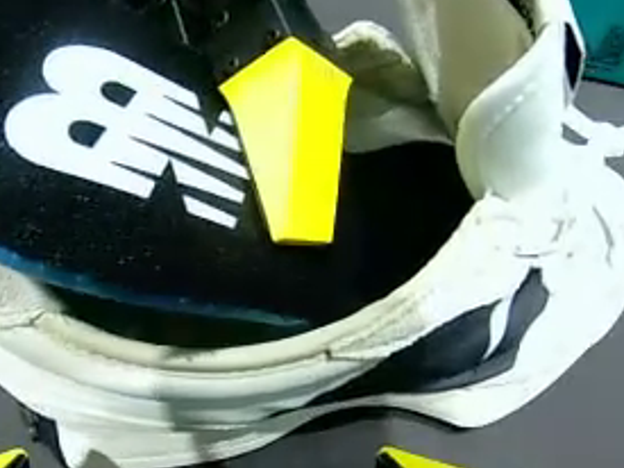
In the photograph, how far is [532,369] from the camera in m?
0.171

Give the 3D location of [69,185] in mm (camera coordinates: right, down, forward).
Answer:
(-32, -7, 59)

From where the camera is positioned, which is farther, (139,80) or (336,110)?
(336,110)

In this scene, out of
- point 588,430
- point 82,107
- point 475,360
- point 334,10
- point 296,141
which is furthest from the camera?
point 334,10

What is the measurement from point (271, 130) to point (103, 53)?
1.38 inches

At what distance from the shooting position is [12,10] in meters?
0.062

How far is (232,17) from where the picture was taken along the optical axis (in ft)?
0.331

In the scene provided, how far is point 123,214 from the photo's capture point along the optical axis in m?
0.065

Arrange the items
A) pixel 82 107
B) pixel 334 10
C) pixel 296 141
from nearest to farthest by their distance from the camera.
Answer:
pixel 82 107 → pixel 296 141 → pixel 334 10

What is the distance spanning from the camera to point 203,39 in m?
0.104

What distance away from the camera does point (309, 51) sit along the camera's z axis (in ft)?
0.309

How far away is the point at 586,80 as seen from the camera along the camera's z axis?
13.61 inches

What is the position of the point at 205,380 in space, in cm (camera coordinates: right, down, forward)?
(-2.0, 2.8, 8.9)

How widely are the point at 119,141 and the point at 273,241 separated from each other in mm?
35

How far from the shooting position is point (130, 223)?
2.58 inches

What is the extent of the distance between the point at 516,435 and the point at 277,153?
0.172 meters

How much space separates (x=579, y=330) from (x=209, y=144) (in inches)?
6.38

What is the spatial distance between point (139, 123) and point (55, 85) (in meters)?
0.016

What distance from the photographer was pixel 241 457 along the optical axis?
0.538 feet

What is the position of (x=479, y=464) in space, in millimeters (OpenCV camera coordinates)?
(76, 93, 179)

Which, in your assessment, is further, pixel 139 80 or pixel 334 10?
pixel 334 10

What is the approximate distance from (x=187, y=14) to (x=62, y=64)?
0.053m

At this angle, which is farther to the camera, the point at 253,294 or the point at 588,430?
the point at 588,430
